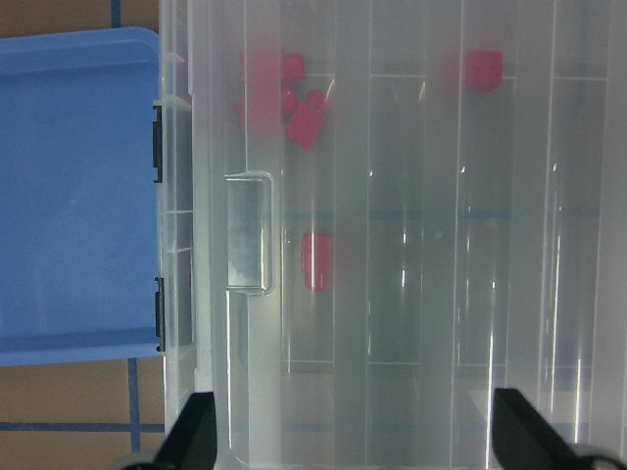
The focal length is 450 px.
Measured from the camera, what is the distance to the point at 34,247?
1.615ft

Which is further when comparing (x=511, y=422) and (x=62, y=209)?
(x=62, y=209)

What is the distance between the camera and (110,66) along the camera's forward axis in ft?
1.553

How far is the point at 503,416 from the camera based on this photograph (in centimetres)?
13.7

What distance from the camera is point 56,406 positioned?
20.04 inches

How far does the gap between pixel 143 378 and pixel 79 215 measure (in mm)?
191

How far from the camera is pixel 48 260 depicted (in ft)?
1.618

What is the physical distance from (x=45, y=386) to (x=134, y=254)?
7.24 inches

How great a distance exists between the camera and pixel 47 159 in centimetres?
48.4

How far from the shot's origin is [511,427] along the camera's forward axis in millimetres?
130

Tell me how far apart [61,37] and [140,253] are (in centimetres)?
22.7

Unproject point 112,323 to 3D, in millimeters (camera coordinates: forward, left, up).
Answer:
(497, 223, -95)

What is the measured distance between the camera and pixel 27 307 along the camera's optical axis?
498 mm

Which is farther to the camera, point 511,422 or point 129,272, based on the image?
point 129,272

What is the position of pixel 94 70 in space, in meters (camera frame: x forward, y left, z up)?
(0.474, 0.232, 0.174)

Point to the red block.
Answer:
(316, 260)

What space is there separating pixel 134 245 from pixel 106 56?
0.643ft
